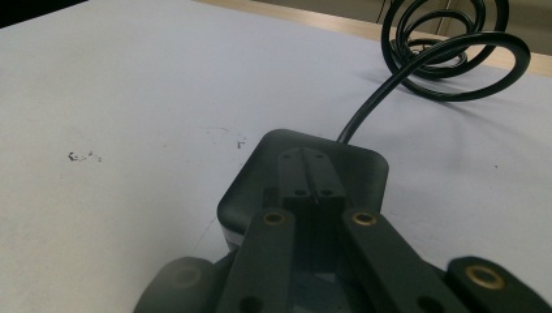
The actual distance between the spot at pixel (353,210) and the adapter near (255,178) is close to 5.2 cm.
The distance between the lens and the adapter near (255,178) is 11.7 cm.
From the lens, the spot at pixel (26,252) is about 16.5 cm away.
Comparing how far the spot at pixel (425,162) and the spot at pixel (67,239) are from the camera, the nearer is the spot at pixel (67,239).
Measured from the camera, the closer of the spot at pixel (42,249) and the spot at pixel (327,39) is the spot at pixel (42,249).
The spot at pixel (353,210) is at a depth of 7.3 cm.
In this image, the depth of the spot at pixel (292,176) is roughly 8.8 cm.
